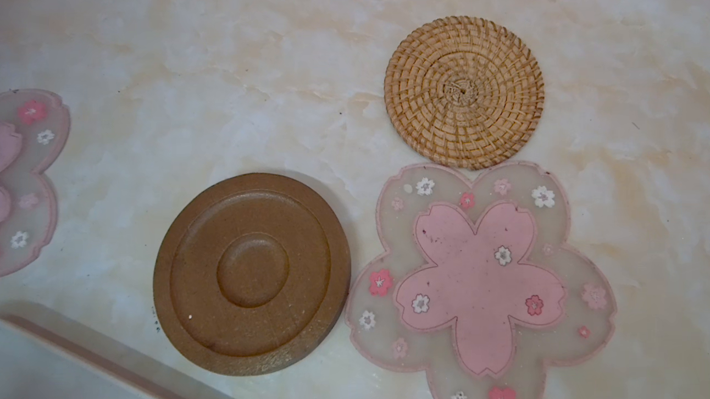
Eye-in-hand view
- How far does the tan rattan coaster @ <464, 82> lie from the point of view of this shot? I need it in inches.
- 10.0 in
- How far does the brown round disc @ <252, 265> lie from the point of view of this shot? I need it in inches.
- 8.5 in
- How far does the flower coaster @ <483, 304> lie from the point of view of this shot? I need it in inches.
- 8.5 in
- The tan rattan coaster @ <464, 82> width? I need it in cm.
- 10.8 cm
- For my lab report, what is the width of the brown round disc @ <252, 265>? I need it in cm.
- 11.1 cm
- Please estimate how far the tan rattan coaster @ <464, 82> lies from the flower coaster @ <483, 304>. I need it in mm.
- 142 mm
